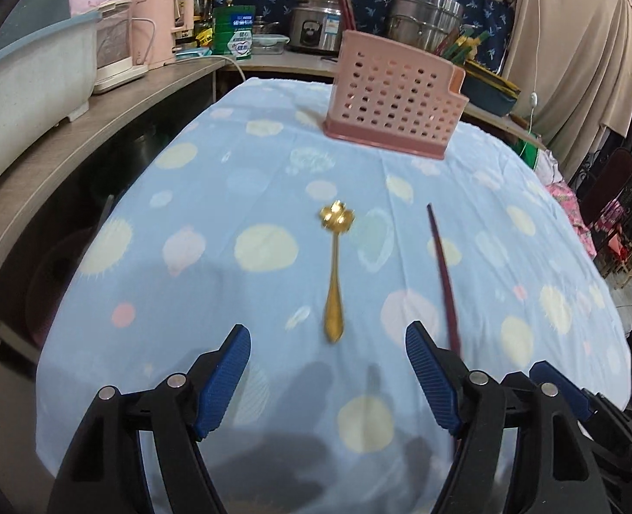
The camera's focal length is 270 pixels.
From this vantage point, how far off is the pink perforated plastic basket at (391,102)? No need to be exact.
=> About 0.28 meters from the camera.
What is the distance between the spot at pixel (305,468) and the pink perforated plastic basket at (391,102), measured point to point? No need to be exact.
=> The distance is about 0.36 meters.
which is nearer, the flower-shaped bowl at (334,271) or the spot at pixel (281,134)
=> Should be the flower-shaped bowl at (334,271).
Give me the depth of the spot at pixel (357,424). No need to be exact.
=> About 0.13 meters from the camera.
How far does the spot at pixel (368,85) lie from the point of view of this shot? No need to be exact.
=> It's 0.27 meters away.
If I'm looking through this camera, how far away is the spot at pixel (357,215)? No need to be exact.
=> 0.23 meters or so.
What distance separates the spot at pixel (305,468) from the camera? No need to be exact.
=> Approximately 0.11 meters.
